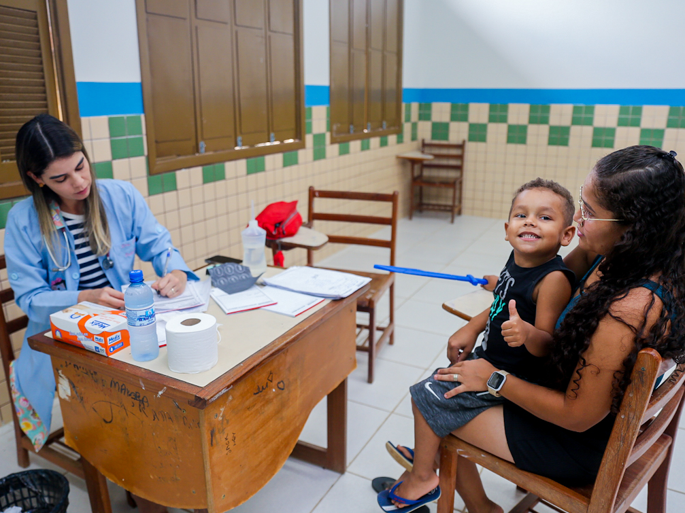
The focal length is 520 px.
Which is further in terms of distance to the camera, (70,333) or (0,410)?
(0,410)

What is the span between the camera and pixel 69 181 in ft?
5.47

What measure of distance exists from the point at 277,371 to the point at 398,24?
4.83 metres

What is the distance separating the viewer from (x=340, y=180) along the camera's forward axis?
460 cm

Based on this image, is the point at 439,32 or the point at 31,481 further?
the point at 439,32

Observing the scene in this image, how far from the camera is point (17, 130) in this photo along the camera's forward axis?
7.08ft

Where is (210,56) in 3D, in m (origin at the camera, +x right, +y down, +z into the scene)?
(-0.78, -1.17, 3.05)

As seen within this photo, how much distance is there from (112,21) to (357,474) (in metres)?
2.30

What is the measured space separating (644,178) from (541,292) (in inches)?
13.9

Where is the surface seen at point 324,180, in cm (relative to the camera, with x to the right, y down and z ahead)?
(-15, -63, 435)

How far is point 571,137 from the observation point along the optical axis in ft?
18.5

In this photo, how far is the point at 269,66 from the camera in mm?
3567

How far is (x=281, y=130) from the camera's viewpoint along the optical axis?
12.5 feet

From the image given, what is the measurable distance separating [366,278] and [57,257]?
1.05 metres

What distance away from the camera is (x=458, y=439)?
138 cm

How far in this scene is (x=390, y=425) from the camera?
229cm

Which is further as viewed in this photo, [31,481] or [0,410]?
[0,410]

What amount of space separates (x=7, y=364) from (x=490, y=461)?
1.65m

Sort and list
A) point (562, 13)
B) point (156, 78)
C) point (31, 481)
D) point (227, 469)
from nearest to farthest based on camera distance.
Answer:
point (227, 469)
point (31, 481)
point (156, 78)
point (562, 13)

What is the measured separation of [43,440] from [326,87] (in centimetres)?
328

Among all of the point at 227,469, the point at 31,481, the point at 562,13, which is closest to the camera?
the point at 227,469

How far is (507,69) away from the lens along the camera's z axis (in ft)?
18.6

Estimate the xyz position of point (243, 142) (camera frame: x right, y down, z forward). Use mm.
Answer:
(-654, -752, 3425)
